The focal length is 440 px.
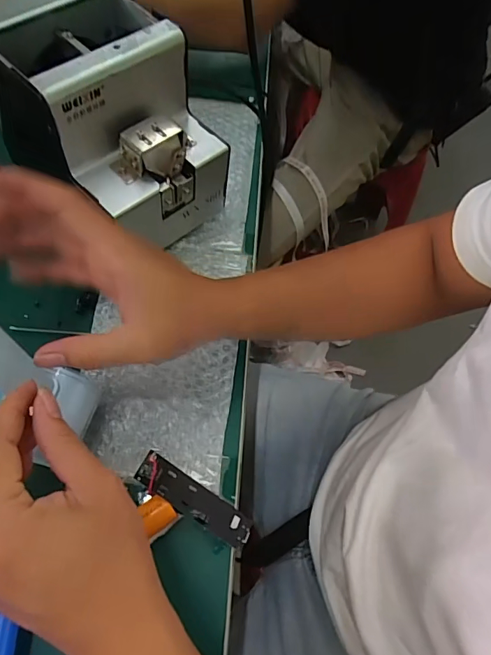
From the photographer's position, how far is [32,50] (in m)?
0.377

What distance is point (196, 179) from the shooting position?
1.246 feet

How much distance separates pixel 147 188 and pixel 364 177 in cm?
62.1

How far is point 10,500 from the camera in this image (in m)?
0.186

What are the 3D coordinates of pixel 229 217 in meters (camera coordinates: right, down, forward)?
(-0.016, -0.108, 0.441)

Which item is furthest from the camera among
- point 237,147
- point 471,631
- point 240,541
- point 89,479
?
point 237,147

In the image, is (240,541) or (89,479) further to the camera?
(240,541)

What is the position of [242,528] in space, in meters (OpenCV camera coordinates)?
(-0.002, 0.143, 0.312)

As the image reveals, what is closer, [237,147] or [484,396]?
[484,396]

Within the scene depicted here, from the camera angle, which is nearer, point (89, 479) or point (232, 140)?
point (89, 479)

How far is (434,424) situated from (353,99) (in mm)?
731

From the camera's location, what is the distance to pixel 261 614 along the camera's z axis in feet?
1.450

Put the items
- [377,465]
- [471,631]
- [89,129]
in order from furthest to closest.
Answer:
[89,129] > [377,465] > [471,631]

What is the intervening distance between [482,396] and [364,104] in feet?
2.305

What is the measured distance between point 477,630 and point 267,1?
653 mm

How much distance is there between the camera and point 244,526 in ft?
1.028

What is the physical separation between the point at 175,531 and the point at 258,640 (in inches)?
8.12

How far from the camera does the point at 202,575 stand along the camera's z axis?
296 millimetres

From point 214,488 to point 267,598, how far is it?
0.214 m

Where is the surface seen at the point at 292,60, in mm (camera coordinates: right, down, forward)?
(112, -650, 1105)

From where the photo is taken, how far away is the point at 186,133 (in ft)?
1.262

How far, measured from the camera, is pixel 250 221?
17.62 inches

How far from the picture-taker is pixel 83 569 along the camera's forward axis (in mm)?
186
